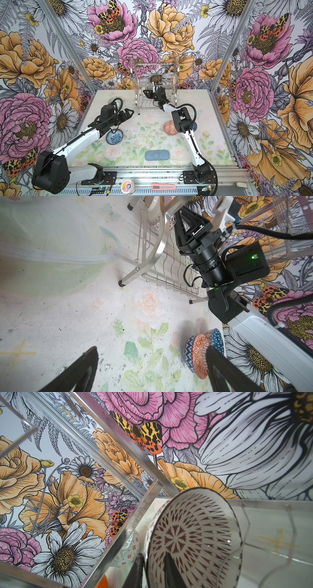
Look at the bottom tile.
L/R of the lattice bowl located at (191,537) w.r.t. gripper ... Right
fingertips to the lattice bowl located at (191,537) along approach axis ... 4.2cm
